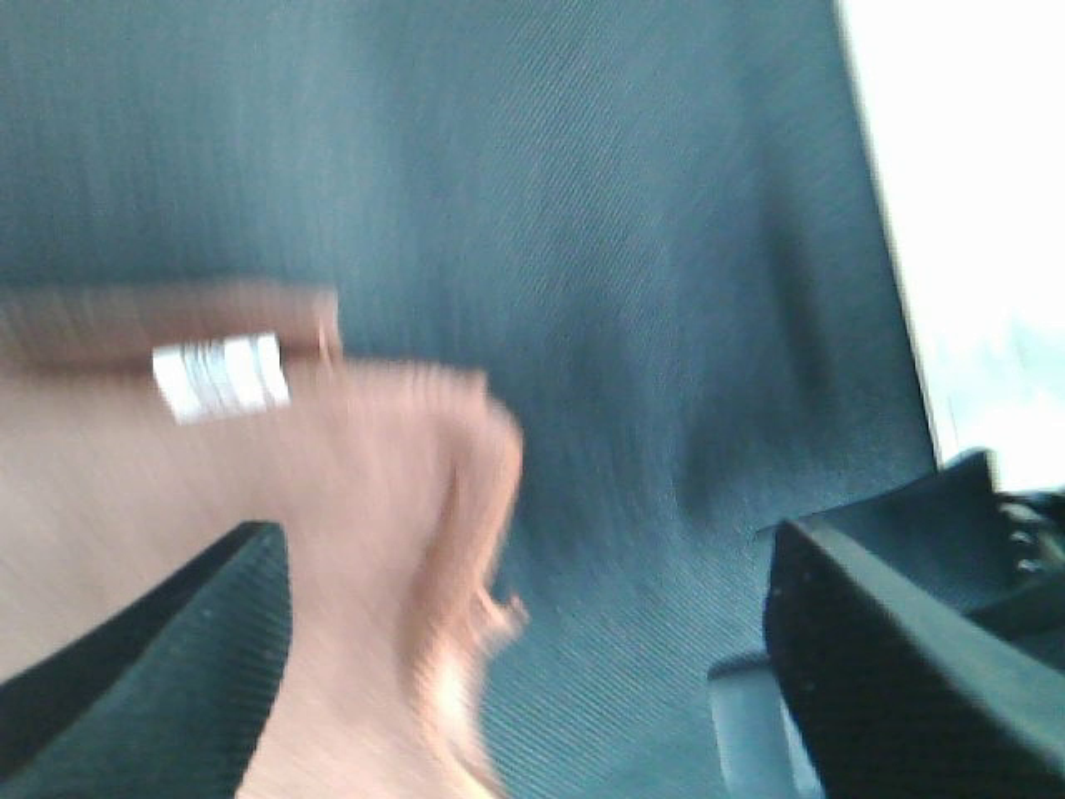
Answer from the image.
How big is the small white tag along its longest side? 30 mm
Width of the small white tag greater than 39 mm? Nope
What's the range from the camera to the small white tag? 207 mm
